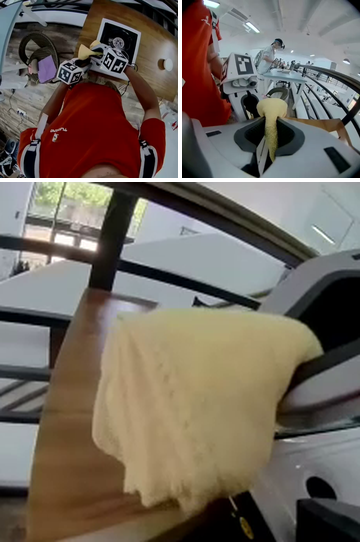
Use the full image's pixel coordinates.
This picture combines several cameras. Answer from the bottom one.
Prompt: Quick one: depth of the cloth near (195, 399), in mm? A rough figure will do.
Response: 83 mm

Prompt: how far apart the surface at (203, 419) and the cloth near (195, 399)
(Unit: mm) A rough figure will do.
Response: 8 mm

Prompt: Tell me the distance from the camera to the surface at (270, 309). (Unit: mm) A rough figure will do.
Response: 120 mm

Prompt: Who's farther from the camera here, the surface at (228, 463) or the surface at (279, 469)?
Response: The surface at (279, 469)

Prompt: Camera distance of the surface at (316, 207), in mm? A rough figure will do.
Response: 2831 mm

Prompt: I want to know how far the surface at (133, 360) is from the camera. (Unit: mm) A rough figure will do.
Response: 95 mm

